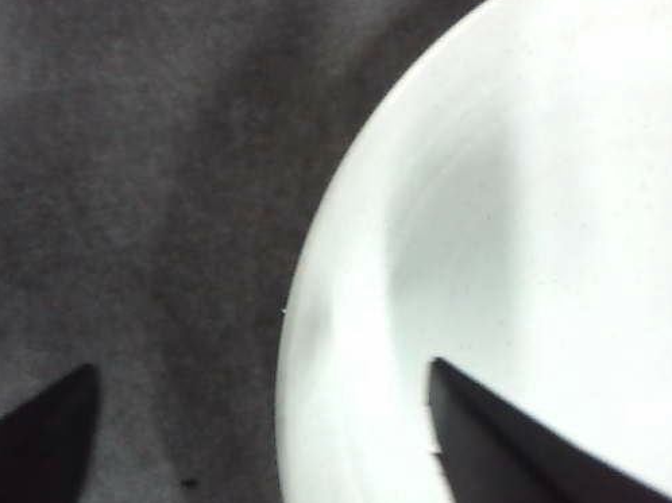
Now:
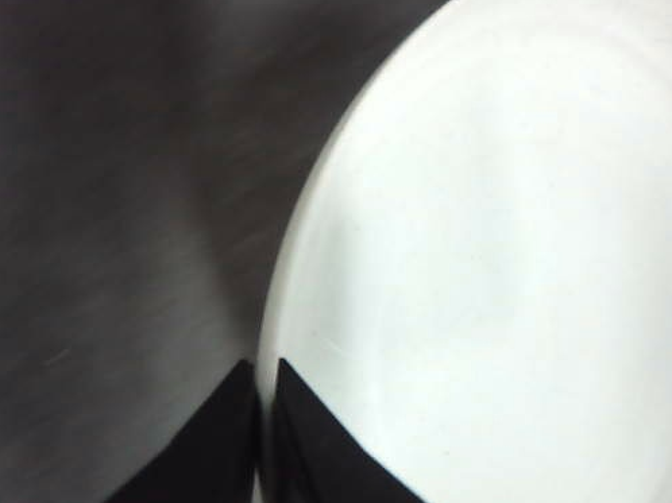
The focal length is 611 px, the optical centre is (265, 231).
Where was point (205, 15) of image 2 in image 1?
out of view
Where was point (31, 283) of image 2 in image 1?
[255, 212]
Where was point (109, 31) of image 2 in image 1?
out of view
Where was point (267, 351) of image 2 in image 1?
moved
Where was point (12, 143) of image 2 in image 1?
[241, 17]
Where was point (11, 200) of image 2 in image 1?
[235, 96]
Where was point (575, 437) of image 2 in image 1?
out of view
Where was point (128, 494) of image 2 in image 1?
on the gripper
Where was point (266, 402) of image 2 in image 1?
on the gripper
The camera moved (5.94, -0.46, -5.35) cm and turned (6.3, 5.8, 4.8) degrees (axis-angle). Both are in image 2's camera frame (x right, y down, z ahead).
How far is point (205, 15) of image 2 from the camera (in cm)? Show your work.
In image 1: out of view, so can't triangulate
Estimated depth ~ 22.1 cm
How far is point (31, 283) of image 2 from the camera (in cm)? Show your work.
In image 1: (255, 212)
Lens distortion: small
Without the rotation = (255, 212) rotated by (-6.3, -5.8, -4.8) degrees = (194, 283)
Shift in x = 194 - 31 = 163 px
Pixels from centre = 194 - 265 = -71 px
Depth = (focal length * move right - pixels from centre * move ahead) / shift = (611 * 5.94 - (-71) * (-5.35)) / 163 = (3629.34 - 379.85) / 163 = 3249.49 / 163 = 19.9 cm
